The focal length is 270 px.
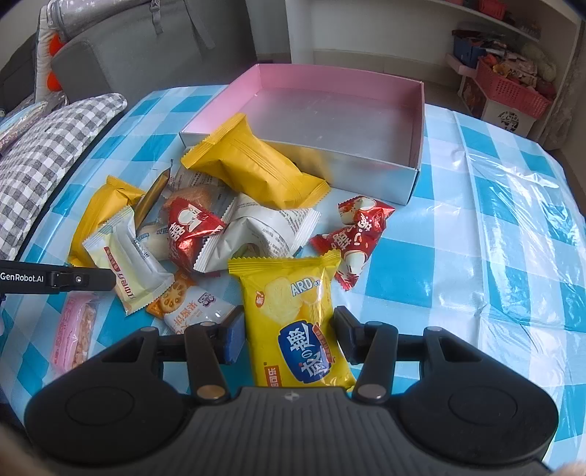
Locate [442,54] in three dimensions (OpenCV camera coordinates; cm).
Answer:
(69.7, -88.6, 85.7)

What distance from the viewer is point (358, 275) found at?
0.668ft

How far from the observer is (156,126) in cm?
36.1

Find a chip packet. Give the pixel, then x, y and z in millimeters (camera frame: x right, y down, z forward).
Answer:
(293, 319), at (1, 33, 127)

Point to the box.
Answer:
(417,139)

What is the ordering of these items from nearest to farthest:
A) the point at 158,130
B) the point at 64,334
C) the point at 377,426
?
the point at 377,426, the point at 64,334, the point at 158,130

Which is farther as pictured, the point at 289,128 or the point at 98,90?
the point at 98,90

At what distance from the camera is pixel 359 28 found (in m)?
0.871

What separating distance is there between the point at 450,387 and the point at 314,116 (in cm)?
34.1

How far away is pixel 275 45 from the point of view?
0.980 metres

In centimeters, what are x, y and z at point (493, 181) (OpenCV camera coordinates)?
(24.0, -7.9, 24.8)

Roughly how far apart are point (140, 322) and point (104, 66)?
51.2cm

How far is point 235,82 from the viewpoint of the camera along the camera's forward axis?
32.6cm

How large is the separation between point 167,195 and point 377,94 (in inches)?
12.07

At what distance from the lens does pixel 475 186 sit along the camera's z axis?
0.807ft

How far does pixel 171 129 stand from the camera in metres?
0.350

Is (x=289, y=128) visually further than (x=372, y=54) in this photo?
No

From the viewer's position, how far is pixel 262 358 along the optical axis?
4.83 inches

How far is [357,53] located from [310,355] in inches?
51.46
